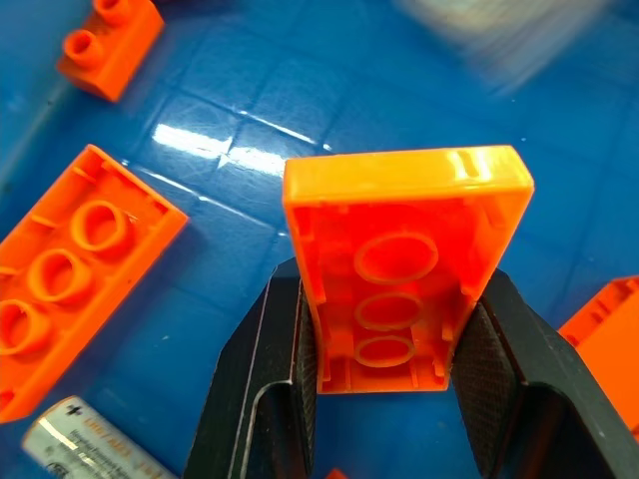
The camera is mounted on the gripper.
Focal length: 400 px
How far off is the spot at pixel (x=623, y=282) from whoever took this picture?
About 4.4 inches.

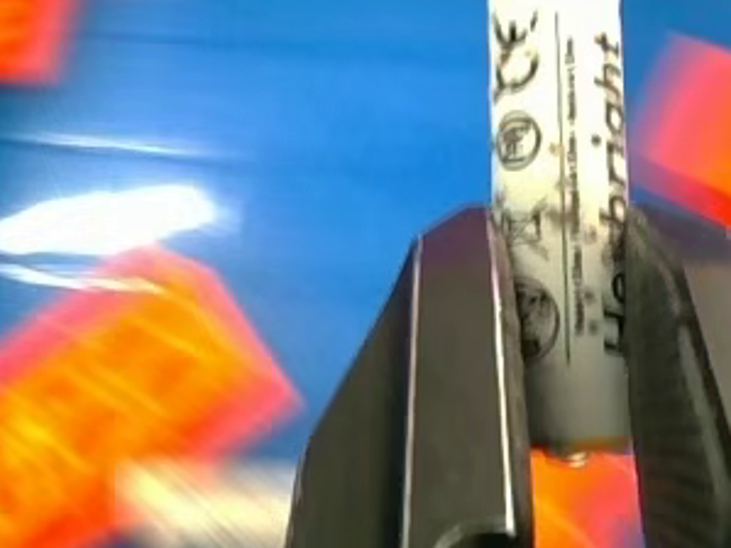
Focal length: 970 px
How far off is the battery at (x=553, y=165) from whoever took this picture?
About 3.6 inches.

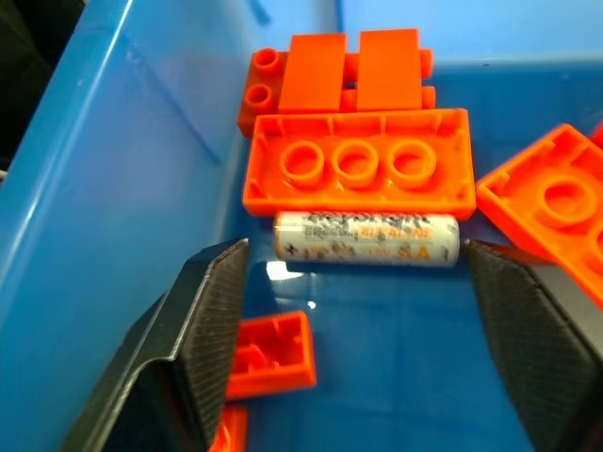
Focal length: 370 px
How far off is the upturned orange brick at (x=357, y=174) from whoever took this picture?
About 4.4 inches.

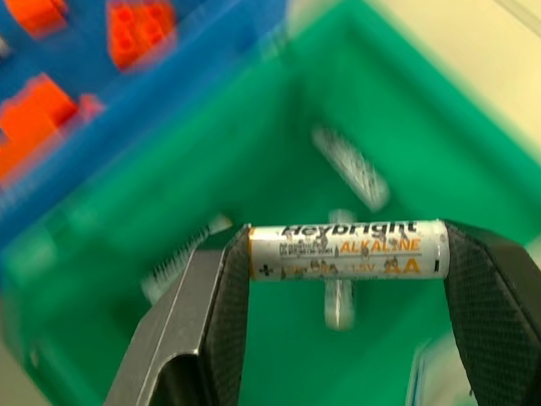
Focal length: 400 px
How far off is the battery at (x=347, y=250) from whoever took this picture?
About 3.6 inches.

